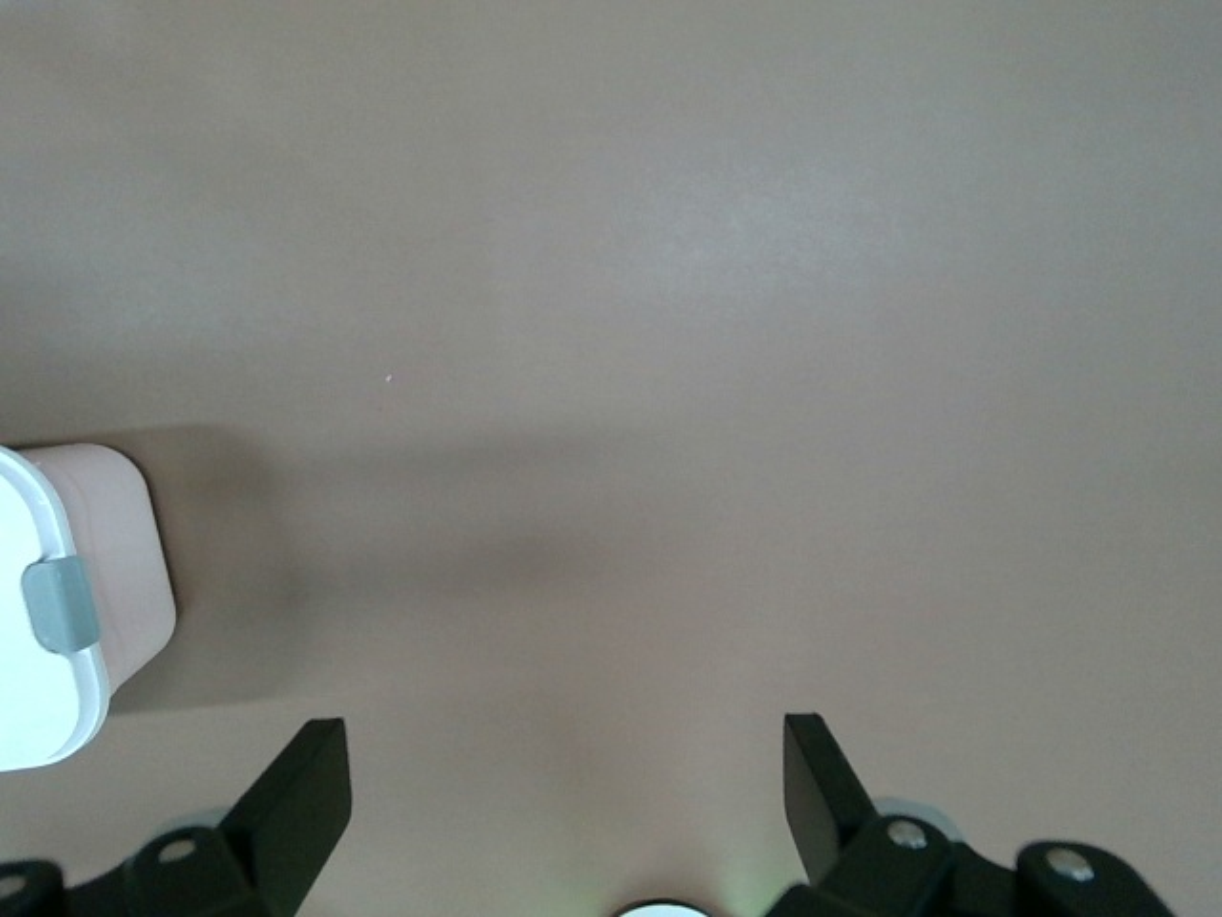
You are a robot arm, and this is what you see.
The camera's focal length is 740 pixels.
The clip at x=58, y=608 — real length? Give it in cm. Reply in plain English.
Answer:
The length of the clip at x=58, y=608 is about 6.7 cm.
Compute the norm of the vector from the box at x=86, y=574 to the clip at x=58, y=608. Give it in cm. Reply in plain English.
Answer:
Going straight from the box at x=86, y=574 to the clip at x=58, y=608 covers 3.1 cm.
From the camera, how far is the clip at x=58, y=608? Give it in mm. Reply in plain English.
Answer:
The clip at x=58, y=608 has a depth from the camera of 494 mm.
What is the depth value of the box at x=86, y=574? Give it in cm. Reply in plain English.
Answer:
The range from the camera to the box at x=86, y=574 is 51.7 cm.
